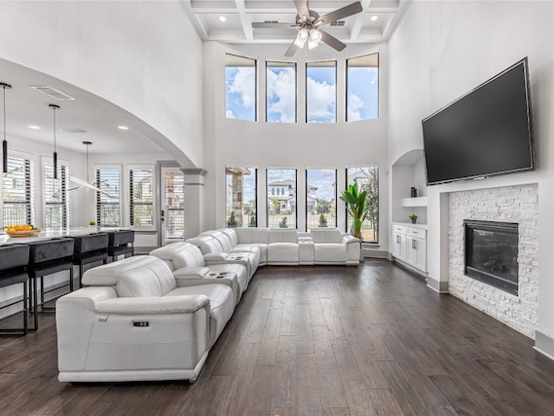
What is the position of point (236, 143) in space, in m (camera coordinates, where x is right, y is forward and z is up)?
(-1.09, 8.47, 1.74)

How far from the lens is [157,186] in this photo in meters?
9.39

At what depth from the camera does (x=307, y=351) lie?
9.61ft

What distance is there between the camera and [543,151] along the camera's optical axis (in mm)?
2811

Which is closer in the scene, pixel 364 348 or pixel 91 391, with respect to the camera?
pixel 91 391

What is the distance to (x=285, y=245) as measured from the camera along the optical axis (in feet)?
23.6

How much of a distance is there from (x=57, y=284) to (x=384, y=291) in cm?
502

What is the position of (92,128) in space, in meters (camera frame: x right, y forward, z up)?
(-3.76, 6.52, 1.63)

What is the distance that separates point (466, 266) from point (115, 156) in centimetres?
940

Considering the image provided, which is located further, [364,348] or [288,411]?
[364,348]

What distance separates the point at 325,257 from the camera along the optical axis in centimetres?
710

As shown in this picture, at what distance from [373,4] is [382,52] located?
5.22 ft

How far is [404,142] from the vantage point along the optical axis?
6696 millimetres

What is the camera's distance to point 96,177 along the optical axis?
9.49 metres

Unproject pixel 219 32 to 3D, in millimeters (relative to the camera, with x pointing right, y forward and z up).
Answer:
(-1456, 8025, 4485)

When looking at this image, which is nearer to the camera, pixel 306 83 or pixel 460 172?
pixel 460 172

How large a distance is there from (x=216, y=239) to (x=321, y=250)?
8.11 feet

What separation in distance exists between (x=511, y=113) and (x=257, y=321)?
3.53m

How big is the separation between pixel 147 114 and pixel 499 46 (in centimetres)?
482

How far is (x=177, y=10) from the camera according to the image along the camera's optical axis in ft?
20.7

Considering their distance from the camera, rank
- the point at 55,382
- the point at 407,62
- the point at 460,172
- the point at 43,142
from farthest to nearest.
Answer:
the point at 43,142 → the point at 407,62 → the point at 460,172 → the point at 55,382

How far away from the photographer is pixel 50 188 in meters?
8.19

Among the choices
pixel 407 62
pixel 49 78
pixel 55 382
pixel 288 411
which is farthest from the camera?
pixel 407 62
